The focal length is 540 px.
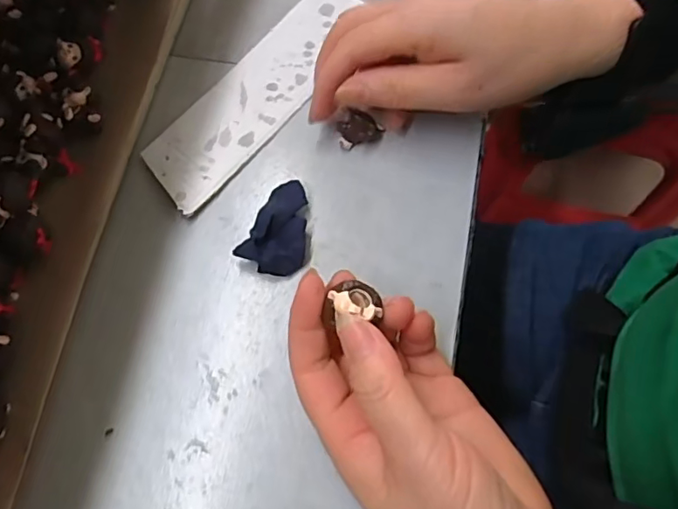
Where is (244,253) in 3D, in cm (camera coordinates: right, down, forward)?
(-5.2, -0.1, 28.6)

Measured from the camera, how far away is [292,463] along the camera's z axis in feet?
0.866

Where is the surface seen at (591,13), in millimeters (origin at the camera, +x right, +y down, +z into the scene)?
(119, -116, 269)

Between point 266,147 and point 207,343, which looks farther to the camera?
point 266,147

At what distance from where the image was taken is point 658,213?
84.4cm

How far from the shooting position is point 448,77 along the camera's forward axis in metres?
0.275

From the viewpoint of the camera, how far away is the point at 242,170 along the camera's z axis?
1.045ft

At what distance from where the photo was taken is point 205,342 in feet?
0.928

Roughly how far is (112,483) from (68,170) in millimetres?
174

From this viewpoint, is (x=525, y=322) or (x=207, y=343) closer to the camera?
(x=207, y=343)

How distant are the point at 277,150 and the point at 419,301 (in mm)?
123

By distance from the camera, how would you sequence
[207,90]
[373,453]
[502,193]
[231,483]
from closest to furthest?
1. [373,453]
2. [231,483]
3. [207,90]
4. [502,193]

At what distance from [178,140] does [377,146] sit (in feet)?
0.400

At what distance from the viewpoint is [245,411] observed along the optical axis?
27.1cm

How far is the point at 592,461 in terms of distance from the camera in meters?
0.372

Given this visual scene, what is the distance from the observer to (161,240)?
30.5cm

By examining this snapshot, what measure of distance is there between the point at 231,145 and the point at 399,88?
0.348 ft

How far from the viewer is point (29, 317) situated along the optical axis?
27.1cm

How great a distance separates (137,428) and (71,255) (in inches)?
4.05

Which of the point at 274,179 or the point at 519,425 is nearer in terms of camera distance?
the point at 274,179

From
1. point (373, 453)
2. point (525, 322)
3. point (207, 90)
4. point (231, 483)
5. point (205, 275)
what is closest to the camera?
point (373, 453)

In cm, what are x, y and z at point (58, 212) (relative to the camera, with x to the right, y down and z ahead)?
(-16.2, -2.4, 29.3)

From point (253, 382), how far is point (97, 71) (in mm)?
217
